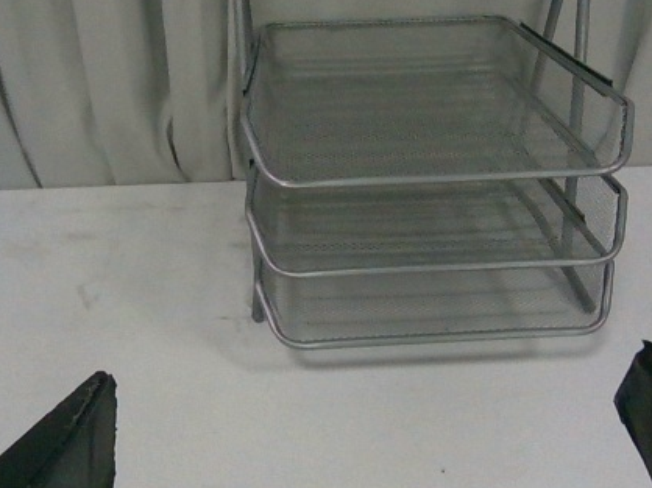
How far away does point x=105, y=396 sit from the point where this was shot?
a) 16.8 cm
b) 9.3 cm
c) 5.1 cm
b

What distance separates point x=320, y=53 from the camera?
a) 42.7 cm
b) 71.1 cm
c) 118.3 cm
b

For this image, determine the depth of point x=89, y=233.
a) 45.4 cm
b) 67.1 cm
b

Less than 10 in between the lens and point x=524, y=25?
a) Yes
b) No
b

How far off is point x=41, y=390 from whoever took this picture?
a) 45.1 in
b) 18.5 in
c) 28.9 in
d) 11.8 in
b

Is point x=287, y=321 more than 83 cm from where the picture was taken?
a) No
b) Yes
a

